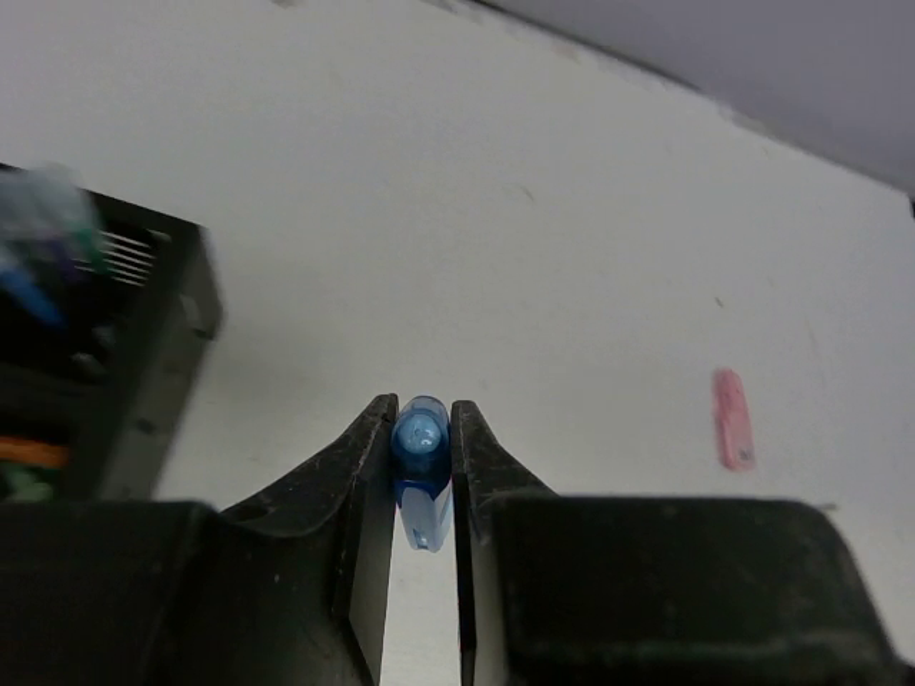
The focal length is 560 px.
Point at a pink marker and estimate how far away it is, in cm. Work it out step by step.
Location: (732, 415)
Edge pixels: (726, 370), (738, 469)
Size in the image = √((738 − 726)² + (469 − 370)²) = 100 px
Physical size ≈ 8.6 cm
Distance from the camera = focal length × physical size / size in the image = 560 × 8.6 / 100 = 48.2 cm
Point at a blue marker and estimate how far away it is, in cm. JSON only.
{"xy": [421, 442], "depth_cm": 12.0}
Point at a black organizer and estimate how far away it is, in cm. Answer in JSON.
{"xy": [116, 415], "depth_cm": 23.2}
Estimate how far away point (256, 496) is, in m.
0.08
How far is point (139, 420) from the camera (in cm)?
25.5
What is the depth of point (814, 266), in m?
0.57
